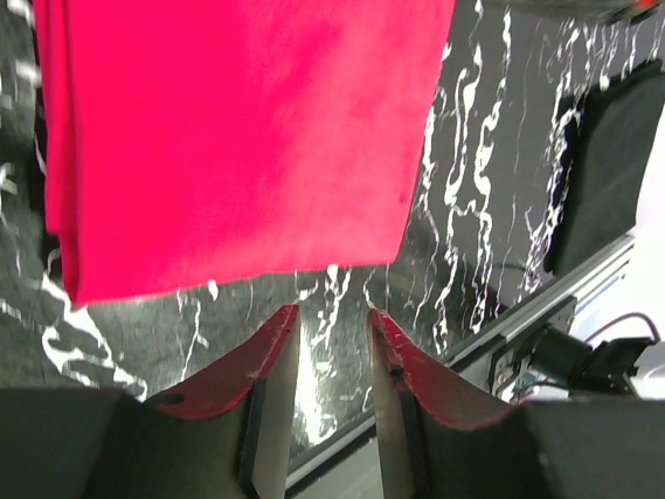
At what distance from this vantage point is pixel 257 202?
0.227 meters

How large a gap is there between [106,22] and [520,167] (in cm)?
37.8

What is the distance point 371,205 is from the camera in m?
0.283

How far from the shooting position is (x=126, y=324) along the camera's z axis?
0.238 metres

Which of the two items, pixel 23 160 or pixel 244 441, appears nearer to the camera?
pixel 244 441

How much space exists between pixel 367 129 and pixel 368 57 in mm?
37

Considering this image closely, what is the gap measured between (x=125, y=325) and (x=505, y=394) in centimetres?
50.2

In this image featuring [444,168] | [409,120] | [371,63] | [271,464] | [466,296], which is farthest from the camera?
[466,296]

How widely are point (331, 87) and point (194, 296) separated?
0.136m

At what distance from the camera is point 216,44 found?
0.197 meters

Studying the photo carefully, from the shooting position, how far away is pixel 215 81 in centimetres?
20.1

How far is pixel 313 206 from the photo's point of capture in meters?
0.251

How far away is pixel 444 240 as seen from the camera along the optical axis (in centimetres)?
39.8

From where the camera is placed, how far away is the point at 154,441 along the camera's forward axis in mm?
40

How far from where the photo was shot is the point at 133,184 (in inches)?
7.56

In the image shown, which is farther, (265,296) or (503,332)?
(503,332)

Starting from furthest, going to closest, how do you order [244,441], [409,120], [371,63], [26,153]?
[409,120], [371,63], [26,153], [244,441]

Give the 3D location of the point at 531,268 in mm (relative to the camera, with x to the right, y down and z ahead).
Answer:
(234, 22, 530)

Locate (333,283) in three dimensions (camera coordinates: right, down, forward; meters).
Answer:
(0.001, 0.024, 0.327)

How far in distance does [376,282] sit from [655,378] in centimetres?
32.9

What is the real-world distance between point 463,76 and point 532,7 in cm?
6.9

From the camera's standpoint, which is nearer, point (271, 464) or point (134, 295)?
point (271, 464)

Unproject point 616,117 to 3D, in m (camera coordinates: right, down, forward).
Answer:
(0.311, -0.145, 0.492)
